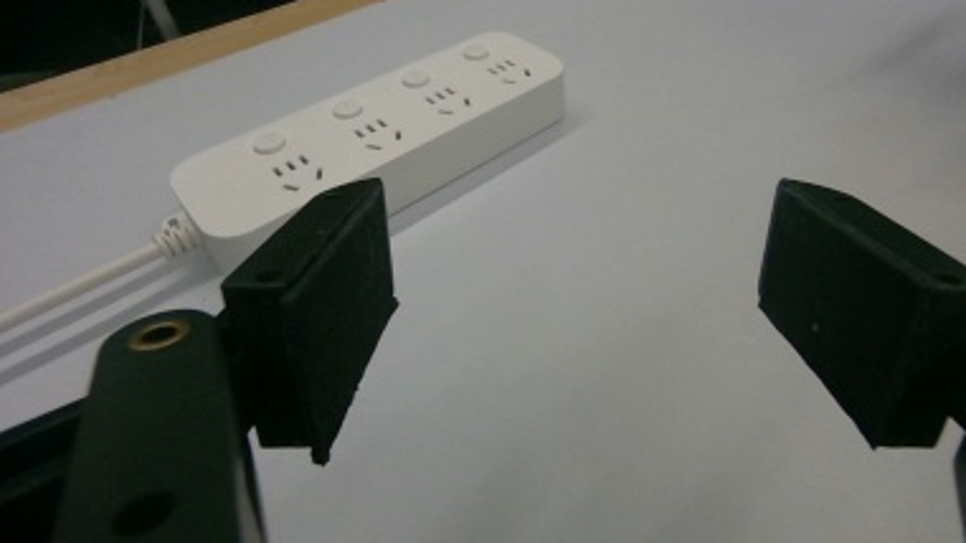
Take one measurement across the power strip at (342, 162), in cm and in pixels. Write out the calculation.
Physical size ≈ 21.5 cm
Opposite edges: (154, 242), (561, 71)
Size in the image = sqrt((561 - 154)^2 + (242 - 71)^2) = 441 px
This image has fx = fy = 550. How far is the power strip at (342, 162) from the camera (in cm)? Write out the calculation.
Depth = focal length * physical size / size in the image = 550 * 21.5 / 441 = 26.8 cm
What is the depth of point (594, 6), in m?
0.441
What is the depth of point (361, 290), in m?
0.095
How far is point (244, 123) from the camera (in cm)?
33.3
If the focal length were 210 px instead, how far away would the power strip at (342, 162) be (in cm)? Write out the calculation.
Depth = focal length * physical size / size in the image = 210 * 21.5 / 441 = 10.2 cm
